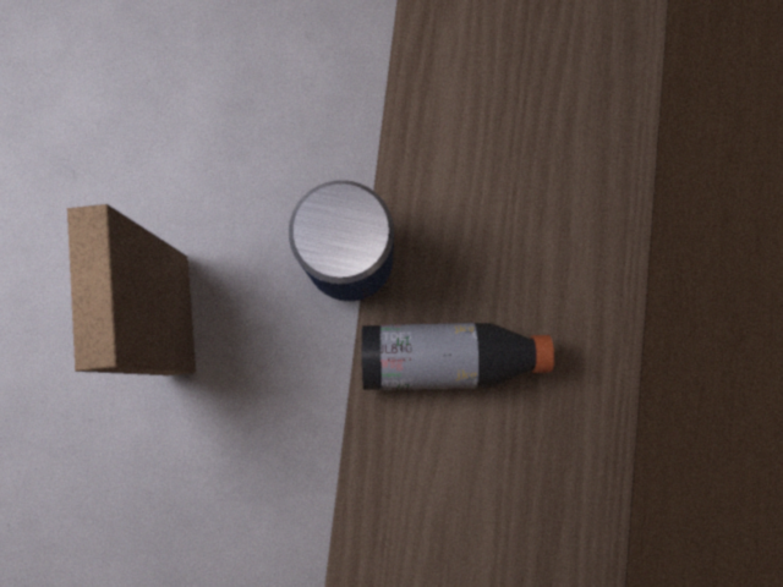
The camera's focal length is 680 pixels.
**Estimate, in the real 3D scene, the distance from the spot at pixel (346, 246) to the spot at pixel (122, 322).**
about 0.153 meters

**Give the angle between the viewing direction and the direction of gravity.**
about 8 degrees

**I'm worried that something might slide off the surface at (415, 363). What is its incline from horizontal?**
about 15 degrees

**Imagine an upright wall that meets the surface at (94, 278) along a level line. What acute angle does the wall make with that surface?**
about 90 degrees

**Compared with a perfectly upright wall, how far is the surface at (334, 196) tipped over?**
about 90 degrees

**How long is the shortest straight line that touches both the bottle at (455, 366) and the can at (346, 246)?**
about 0.023 meters

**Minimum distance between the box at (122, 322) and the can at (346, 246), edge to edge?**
about 0.100 meters

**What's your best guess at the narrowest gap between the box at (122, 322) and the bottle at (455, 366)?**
about 0.140 meters

